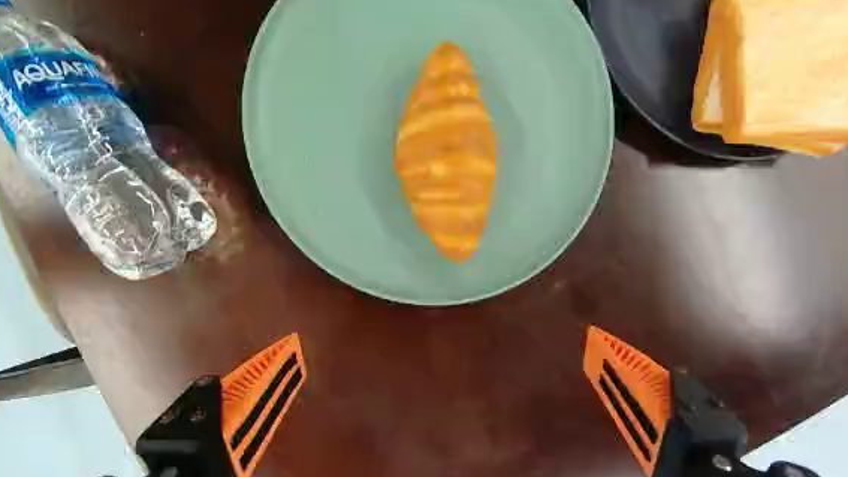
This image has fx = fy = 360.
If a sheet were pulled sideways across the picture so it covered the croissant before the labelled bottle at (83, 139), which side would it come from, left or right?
Right.

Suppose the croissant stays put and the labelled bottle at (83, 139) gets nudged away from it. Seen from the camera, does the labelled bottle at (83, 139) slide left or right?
Left.

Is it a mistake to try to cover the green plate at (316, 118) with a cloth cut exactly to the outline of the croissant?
Yes.

